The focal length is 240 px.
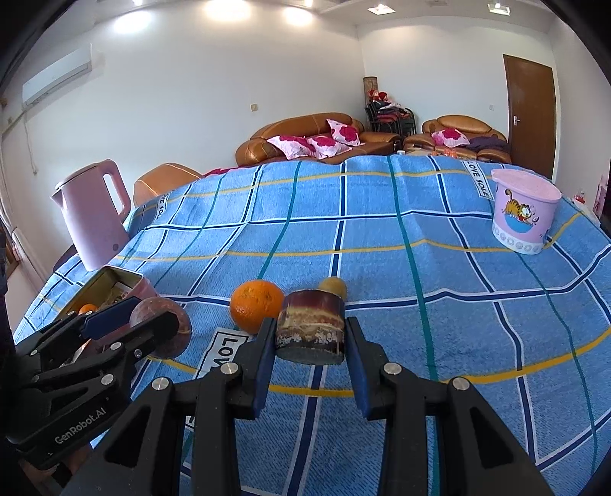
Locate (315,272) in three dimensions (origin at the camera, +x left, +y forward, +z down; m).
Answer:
(-0.007, 0.237, 0.010)

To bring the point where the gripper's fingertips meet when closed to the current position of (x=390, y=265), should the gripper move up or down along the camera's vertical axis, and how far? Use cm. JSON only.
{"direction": "up", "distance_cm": 3.4}

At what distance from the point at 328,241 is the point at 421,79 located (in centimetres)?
419.8

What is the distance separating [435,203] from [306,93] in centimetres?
323.5

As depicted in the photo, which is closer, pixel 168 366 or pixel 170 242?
pixel 168 366

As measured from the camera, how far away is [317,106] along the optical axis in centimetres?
281.3

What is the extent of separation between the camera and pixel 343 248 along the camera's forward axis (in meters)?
0.26

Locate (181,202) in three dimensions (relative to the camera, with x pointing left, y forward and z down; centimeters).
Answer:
(24.6, 39.9, -11.9)

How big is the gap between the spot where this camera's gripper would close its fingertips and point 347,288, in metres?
0.09

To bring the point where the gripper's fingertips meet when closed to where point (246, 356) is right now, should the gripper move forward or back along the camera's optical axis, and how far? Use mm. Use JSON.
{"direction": "back", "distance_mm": 44}

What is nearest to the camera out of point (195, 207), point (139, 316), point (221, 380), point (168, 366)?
point (221, 380)

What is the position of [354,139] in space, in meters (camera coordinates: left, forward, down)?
(-0.591, 2.636, -1.559)

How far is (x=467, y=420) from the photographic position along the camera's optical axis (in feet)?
0.15

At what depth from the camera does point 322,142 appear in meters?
2.28

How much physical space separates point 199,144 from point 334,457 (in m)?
2.59

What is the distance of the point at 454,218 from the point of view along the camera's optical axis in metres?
0.27

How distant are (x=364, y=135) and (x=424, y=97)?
1.41m

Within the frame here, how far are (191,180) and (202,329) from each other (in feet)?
3.64

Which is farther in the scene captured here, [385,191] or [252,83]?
[252,83]

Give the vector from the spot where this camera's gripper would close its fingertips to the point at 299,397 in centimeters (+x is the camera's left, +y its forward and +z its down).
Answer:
(0.7, 0.6, 5.2)

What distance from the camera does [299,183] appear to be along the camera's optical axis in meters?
0.36

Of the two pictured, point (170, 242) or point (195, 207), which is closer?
point (170, 242)

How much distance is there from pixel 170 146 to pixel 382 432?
99.12 inches

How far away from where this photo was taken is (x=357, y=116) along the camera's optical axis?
3.38 meters

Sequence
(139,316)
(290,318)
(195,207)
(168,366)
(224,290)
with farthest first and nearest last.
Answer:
1. (195,207)
2. (224,290)
3. (168,366)
4. (139,316)
5. (290,318)

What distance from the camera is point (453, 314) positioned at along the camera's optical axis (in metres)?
0.15

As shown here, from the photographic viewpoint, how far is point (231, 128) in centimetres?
217.8
